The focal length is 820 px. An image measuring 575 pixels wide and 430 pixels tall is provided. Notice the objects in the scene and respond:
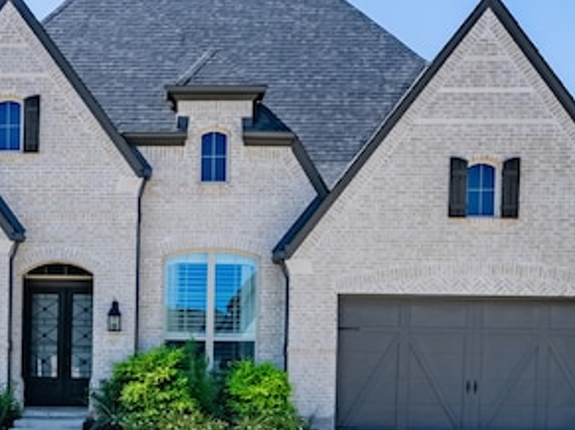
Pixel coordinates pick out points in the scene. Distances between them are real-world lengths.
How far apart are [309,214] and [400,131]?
2.46 metres

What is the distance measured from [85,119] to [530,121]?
8.95 m

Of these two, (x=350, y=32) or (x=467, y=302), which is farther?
(x=350, y=32)

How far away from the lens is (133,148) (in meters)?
16.9

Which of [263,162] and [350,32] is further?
[350,32]

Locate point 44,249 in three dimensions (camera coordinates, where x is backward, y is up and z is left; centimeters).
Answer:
(-1644, -71, 497)

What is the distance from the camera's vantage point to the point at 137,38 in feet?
65.4

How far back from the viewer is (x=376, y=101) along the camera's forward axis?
1932 cm

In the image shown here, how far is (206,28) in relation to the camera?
20.5 meters

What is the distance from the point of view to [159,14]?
20721mm

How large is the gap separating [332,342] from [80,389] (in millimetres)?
5422

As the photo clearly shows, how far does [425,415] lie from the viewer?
660 inches

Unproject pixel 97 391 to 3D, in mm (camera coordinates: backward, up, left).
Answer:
(-15899, -3472, 3723)

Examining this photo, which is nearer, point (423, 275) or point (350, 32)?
point (423, 275)

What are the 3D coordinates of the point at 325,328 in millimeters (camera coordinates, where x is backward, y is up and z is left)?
(-16435, -2244, -723)

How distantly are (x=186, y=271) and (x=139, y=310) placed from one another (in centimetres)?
128

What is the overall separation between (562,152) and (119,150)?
29.1 ft

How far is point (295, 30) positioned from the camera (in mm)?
20719

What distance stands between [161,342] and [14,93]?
597cm

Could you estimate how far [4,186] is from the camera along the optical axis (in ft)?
54.0

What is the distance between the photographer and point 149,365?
15452 millimetres
